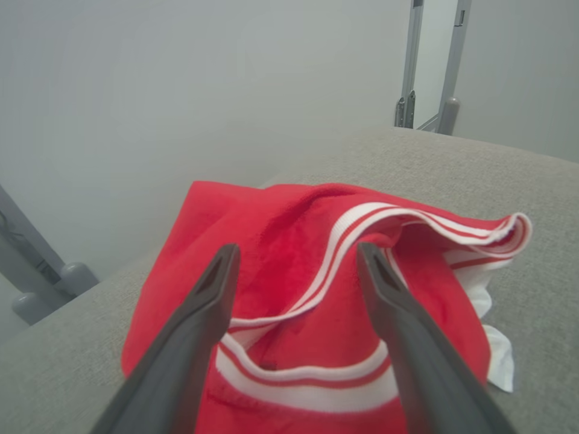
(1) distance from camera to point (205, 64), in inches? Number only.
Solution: 20.1
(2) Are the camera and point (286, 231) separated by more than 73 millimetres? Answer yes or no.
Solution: yes
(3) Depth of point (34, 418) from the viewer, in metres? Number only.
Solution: 0.166
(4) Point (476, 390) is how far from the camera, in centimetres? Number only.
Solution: 5.4
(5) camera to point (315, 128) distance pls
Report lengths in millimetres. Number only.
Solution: 750
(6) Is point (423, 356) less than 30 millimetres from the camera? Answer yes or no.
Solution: no
